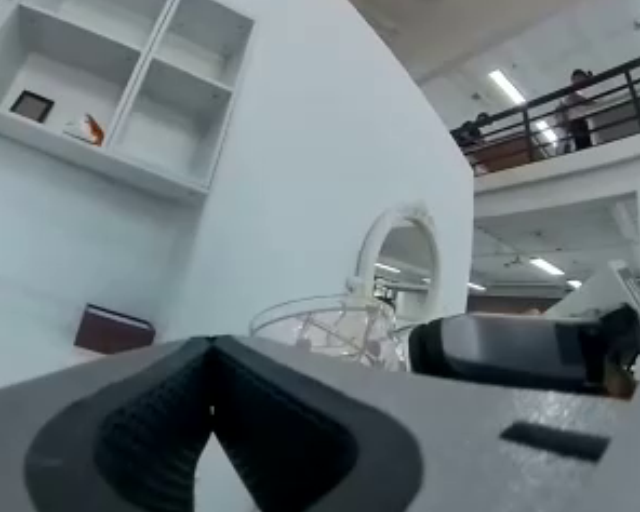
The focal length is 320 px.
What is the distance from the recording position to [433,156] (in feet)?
6.214

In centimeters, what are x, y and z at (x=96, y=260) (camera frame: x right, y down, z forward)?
(-65.4, 4.1, 83.2)

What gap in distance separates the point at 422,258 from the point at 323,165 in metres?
0.785

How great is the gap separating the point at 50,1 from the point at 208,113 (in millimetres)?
686

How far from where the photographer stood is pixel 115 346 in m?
0.765

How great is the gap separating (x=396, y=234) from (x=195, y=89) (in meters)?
1.208

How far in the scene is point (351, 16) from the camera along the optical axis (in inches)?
61.28

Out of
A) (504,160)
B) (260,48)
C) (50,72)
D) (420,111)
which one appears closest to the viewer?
(50,72)

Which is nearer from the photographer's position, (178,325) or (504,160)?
(178,325)

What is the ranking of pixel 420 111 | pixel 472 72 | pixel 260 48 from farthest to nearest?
pixel 472 72, pixel 420 111, pixel 260 48

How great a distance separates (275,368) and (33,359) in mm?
1053

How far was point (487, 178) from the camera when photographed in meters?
3.859

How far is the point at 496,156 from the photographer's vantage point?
4.110 metres

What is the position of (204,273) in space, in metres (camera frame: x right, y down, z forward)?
(-0.370, 0.066, 1.040)

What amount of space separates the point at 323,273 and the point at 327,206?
0.894 ft

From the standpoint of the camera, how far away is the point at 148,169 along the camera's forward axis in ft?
2.321

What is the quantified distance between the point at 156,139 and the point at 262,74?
0.540 m

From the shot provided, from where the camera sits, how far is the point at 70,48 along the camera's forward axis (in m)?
0.635

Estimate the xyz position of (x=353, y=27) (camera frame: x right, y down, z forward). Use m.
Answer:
(0.259, -1.208, 1.556)

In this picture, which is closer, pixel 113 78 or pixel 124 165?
pixel 124 165

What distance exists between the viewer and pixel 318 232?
134.7cm

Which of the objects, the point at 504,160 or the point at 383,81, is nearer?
the point at 383,81

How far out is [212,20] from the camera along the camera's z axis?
2.876 ft
